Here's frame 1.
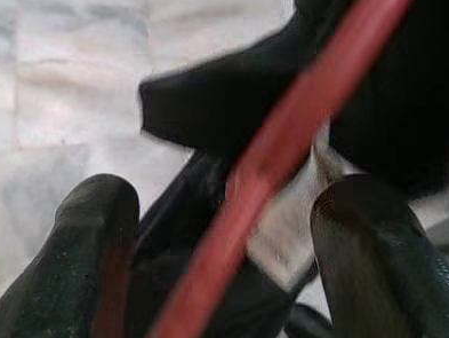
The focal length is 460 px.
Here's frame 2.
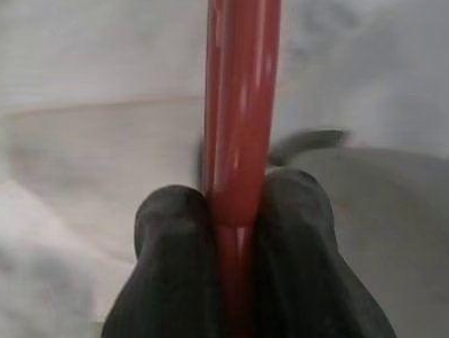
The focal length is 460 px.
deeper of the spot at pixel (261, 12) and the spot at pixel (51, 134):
the spot at pixel (51, 134)
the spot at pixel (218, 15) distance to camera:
8.2 cm
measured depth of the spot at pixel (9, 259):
60.0 cm
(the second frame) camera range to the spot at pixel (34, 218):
59.4 cm
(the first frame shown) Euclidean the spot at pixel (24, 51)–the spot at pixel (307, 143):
97.0 cm
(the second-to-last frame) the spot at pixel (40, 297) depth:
5.8 cm
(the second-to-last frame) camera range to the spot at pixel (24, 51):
94.4 cm
